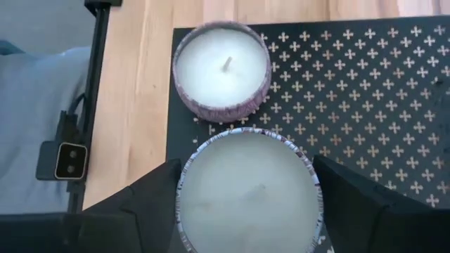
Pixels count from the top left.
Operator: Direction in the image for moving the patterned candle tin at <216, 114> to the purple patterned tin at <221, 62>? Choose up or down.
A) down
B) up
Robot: B)
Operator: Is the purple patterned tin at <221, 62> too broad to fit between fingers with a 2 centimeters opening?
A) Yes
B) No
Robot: A)
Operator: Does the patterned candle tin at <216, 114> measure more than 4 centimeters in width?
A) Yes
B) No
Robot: A)
